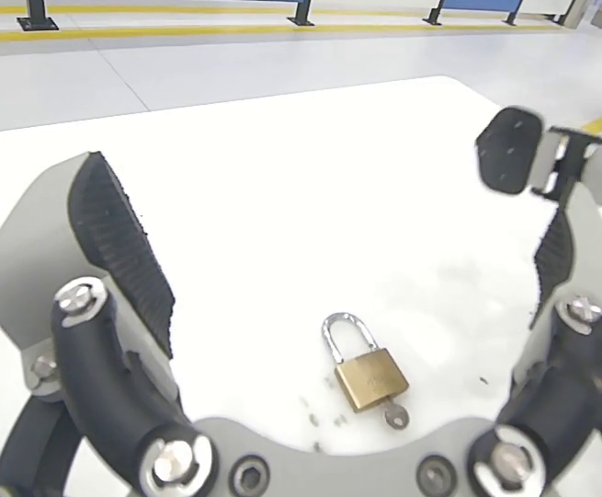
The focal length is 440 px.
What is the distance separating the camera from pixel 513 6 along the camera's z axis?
391.8cm

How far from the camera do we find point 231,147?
51.0cm

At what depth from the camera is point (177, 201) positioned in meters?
0.434

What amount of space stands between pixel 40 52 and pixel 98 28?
1.052 ft

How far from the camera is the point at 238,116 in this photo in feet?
1.841

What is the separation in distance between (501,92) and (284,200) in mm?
2612

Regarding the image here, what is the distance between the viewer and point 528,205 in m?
0.549

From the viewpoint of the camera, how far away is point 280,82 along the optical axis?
6.420ft

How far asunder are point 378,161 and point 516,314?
0.250 metres

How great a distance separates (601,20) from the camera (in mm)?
4940

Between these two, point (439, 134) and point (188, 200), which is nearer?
point (188, 200)

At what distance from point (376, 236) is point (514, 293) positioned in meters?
0.150

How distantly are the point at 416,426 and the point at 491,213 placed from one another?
0.302 meters

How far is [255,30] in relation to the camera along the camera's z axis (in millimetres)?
2293

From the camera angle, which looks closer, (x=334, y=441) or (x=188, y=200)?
(x=334, y=441)

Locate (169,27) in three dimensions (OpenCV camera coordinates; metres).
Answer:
(-0.649, -1.065, 2.064)

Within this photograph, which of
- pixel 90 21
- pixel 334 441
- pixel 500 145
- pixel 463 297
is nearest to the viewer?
pixel 500 145

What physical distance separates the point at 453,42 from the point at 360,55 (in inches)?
42.11

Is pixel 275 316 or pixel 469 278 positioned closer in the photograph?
pixel 275 316

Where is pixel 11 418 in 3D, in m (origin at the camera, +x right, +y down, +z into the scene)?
(-0.164, 0.095, 0.282)

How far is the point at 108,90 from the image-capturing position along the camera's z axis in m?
1.613

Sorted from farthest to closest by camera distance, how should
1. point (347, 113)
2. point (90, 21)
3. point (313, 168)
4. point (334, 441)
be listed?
point (90, 21) > point (347, 113) > point (313, 168) > point (334, 441)

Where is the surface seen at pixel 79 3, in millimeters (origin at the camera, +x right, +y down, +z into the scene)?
(-1049, -1135, 1993)
